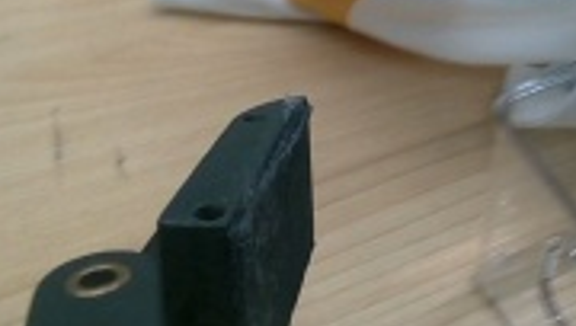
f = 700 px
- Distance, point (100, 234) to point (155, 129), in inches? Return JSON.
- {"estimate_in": 2}
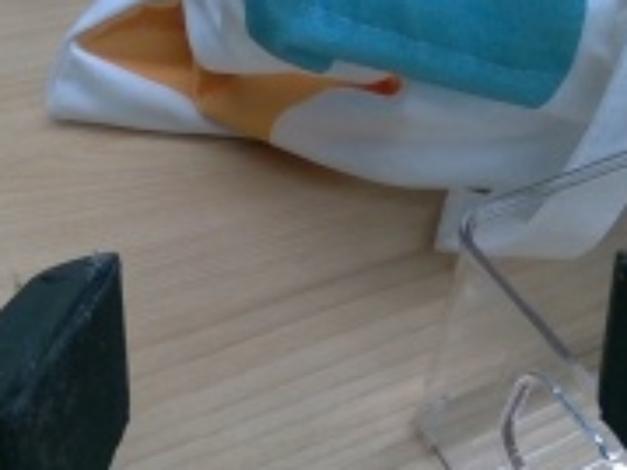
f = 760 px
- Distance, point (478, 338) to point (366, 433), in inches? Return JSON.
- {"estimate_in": 2}
